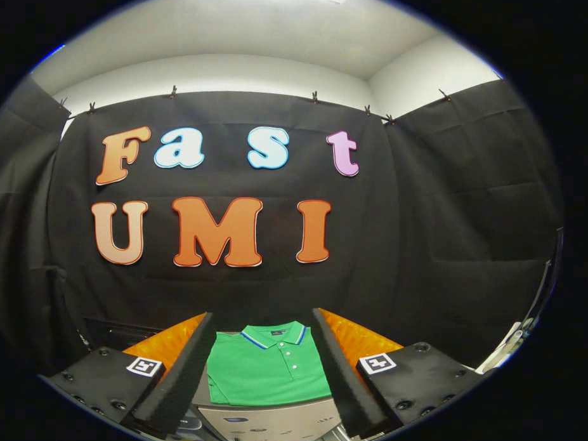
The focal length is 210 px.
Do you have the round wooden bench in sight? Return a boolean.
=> False
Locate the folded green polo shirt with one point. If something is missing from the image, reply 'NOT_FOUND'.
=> column 266, row 367
